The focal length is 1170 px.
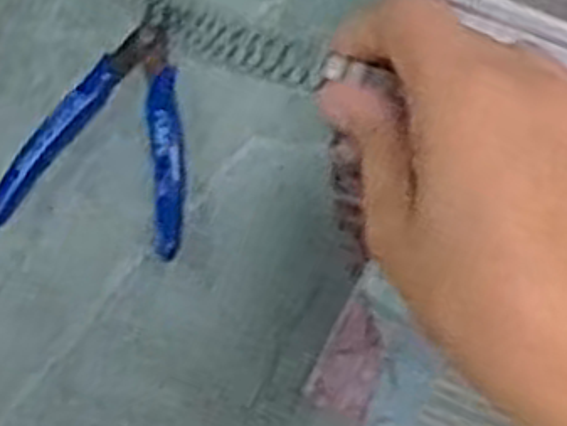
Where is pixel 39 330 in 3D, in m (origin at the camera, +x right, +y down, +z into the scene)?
(-0.105, 0.051, 0.524)

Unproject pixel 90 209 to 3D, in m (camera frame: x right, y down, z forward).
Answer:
(-0.085, -0.001, 0.536)

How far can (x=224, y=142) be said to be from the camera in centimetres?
53.8

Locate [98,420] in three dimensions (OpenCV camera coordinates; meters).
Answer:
(-0.077, 0.087, 0.502)

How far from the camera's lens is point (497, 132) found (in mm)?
272

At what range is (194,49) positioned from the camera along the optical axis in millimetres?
554

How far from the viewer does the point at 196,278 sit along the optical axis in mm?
519

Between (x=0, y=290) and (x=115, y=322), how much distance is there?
55 mm

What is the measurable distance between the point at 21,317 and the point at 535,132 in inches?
12.45

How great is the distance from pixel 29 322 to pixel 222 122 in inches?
4.81

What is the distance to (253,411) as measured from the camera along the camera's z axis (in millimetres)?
491

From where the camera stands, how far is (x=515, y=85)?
277 millimetres

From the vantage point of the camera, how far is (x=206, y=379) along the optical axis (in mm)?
501

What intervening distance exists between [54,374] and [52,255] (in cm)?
5.4

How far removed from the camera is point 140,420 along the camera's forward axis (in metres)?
0.499

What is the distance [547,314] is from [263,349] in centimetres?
24.7

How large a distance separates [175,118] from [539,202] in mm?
297

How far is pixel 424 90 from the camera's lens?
0.284 meters
